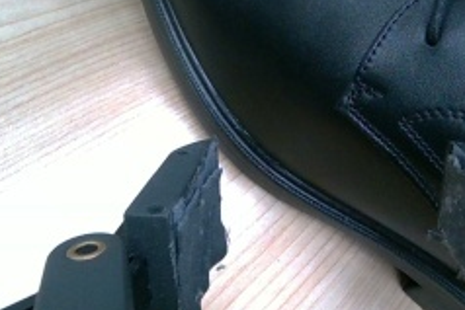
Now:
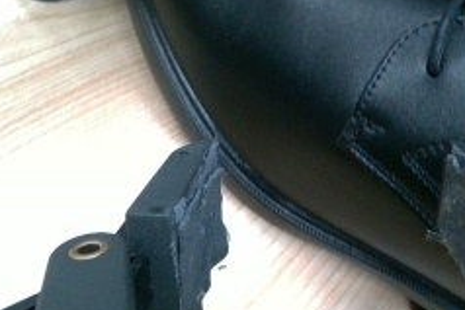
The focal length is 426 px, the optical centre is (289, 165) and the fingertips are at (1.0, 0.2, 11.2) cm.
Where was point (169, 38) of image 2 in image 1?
[174, 5]
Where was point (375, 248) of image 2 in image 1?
[368, 216]
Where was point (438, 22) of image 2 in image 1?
out of view
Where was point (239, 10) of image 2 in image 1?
out of view
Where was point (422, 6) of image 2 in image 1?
out of view
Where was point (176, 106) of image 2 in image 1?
[179, 73]
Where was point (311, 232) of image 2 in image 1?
[306, 200]
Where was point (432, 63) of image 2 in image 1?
[431, 32]
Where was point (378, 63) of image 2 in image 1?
[378, 31]
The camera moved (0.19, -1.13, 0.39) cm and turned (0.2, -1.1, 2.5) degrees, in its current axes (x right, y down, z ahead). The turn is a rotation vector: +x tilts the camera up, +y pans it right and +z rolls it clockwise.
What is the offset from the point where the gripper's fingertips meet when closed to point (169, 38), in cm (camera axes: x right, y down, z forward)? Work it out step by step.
Match in image 1: (174, 5)
Lens distortion: small
Corrected for the turn = (174, 5) rotated by (-0.2, 1.1, -2.5) degrees = (176, 12)
Parallax in y = 12 - 38 = -26 px
Pixels from centre = 12 - 165 = -153 px
Depth = (focal length * move down - pixels from centre * move ahead) / parallax = (426 * (-1.13) - (-153) * 0.39) / (-26) = (-481.38 - (-59.67)) / (-26) = -421.71 / (-26) = 16.2 cm
Right of the camera = (x - centre x) * depth / focal length = (169 - 289) * 16.2 / 426 = -4.6 cm
Down from the camera = (y - centre y) * depth / focal length = (38 - 165) * 16.2 / 426 = -4.8 cm
Offset = (right, down, depth) - fingertips = (-4.6, -4.8, 16.2) - (1.0, 0.2, 11.2) = (-5.6, -5.0, 5.0) cm
Between the fingers? no
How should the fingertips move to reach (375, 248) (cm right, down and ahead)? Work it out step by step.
Match in image 1: (368, 216)
Lens distortion: small
Corrected for the turn = (368, 216) rotated by (-0.2, 1.1, -2.5) degrees = (379, 214)
Parallax in y = 214 - 248 = -34 px
Pixels from centre = 214 - 165 = 49 px
Depth = (focal length * move down - pixels from centre * move ahead) / parallax = (426 * (-1.13) - 49 * 0.39) / (-34) = (-481.38 - 19.11) / (-34) = -500.49 / (-34) = 14.7 cm
Right of the camera = (x - centre x) * depth / focal length = (375 - 289) * 14.7 / 426 = 3.0 cm
Down from the camera = (y - centre y) * depth / focal length = (248 - 165) * 14.7 / 426 = 2.9 cm
Offset = (right, down, depth) - fingertips = (3.0, 2.9, 14.7) - (1.0, 0.2, 11.2) = (2.0, 2.7, 3.5) cm
Between the fingers? no
